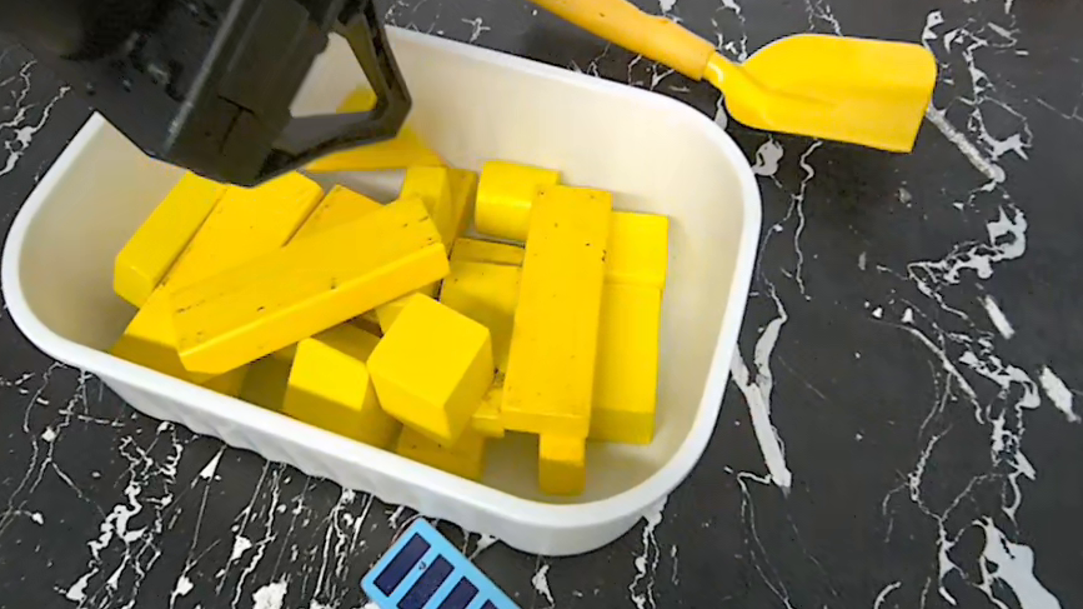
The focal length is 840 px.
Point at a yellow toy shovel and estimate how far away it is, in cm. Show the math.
Location: (821, 88)
Opposite edges: (548, 11), (925, 109)
Size in pixels = √((925 − 548)² + (109 − 11)²) = 390 px
True size ≈ 18.1 cm
Depth = focal length × true size ÷ size in pixels = 840 × 18.1 ÷ 390 = 39.0 cm
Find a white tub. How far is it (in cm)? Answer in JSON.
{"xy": [630, 145], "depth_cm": 33.3}
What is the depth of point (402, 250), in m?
0.287
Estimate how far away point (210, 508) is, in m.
0.305
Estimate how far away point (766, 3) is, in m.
0.444
